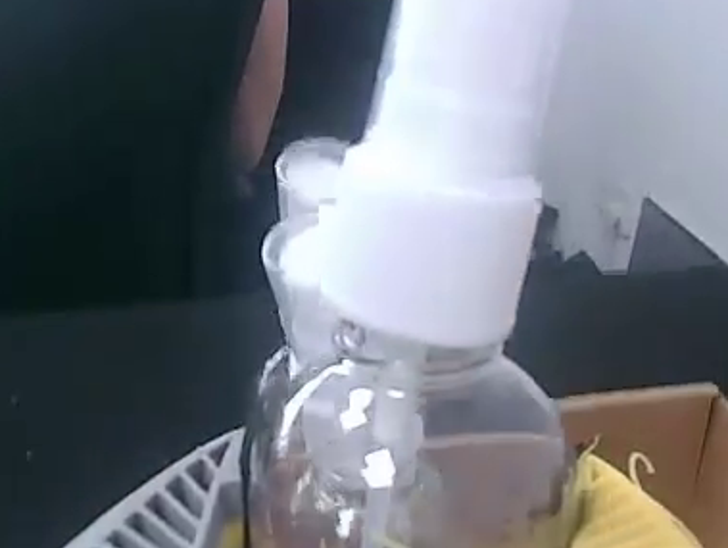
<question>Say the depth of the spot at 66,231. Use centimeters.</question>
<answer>That's 65.2 cm.</answer>
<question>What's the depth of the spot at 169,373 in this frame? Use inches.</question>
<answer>The spot at 169,373 sits about 15.1 in away.</answer>
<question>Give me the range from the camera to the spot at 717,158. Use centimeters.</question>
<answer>Roughly 115.8 cm.</answer>
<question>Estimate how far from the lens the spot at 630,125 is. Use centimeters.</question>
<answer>About 134.6 cm.</answer>
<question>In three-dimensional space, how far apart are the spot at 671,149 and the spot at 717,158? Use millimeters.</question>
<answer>approx 102 mm</answer>
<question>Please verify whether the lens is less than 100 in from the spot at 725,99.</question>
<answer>Yes.</answer>
